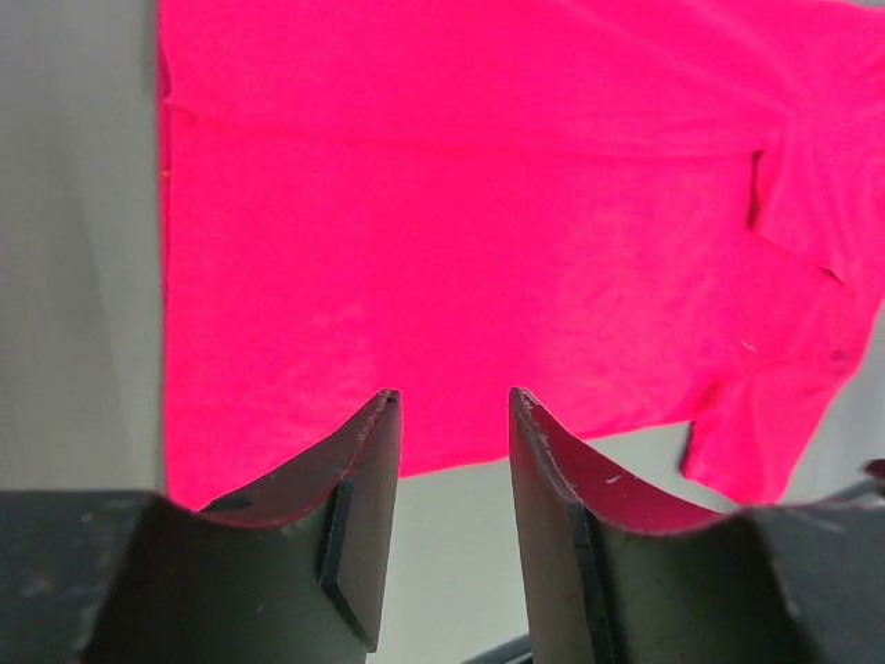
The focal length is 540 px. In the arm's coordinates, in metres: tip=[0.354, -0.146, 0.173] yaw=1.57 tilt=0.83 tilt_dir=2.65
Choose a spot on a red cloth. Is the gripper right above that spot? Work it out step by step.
Red cloth: at (606, 206)
Where the gripper would land: (322, 327)
Gap right in the image ≈ 0.189 m
Gap up in the image ≈ 0.067 m
Image right, in the arm's axes = (cos(yaw), sin(yaw)) = (cos(1.57), sin(1.57)) = (0.001, 1.000)
Image up, in the arm's axes = (-sin(yaw), cos(yaw)) = (-1.000, 0.001)
Move = gap right × image right + gap up × image up = 0.189 × (0.001, 1.000) + 0.067 × (-1.000, 0.001) = (-0.067, 0.189) m
Target = tip + move = (0.354, -0.146) + (-0.067, 0.189) = (0.287, 0.043) m
Length of the move = √((-0.067)² + 0.189²) = 0.201 m
Lined up (within 0.02 m)? 0.201 ≥ 0.02, so no
